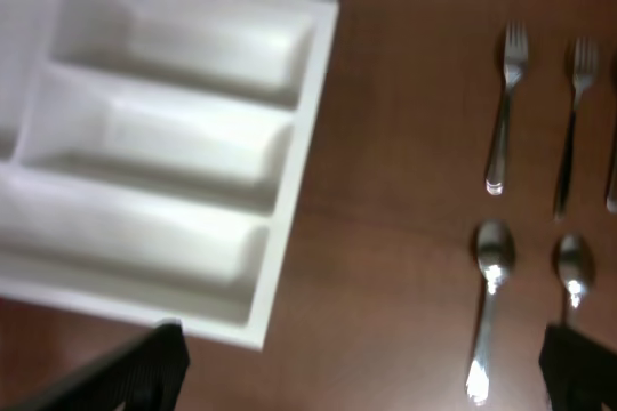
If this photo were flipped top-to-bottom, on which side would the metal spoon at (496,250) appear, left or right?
Right.

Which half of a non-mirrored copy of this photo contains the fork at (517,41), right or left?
Right.

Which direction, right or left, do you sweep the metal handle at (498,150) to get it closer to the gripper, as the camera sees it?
Left.

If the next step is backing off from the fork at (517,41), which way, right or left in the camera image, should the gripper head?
Left.

